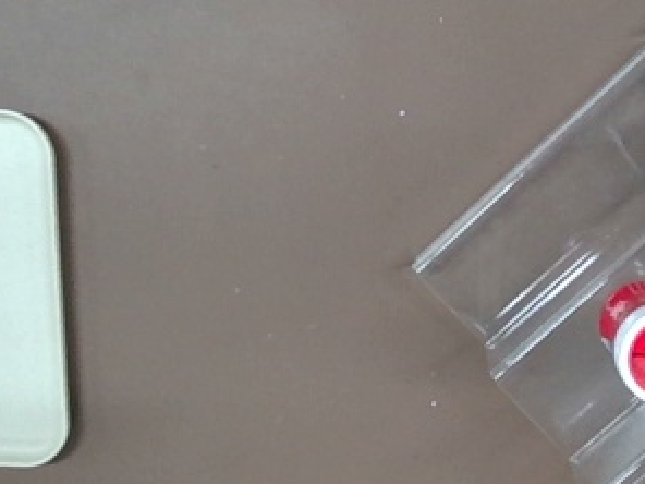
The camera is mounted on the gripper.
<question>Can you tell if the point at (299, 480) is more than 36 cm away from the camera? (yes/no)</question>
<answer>yes</answer>
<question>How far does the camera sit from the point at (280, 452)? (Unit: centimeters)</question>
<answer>Somewhere near 65.2 cm.</answer>
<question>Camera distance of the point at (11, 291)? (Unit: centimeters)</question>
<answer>Roughly 67.0 cm.</answer>
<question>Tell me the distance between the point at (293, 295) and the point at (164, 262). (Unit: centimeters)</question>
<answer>Around 9.4 cm, point to point.</answer>
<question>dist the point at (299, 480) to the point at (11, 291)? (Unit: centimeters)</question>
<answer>Roughly 24.7 cm.</answer>
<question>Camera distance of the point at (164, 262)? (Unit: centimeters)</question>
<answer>Looks like 64.6 cm.</answer>
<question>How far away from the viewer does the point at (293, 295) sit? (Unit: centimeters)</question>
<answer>Depth: 63.1 cm.</answer>
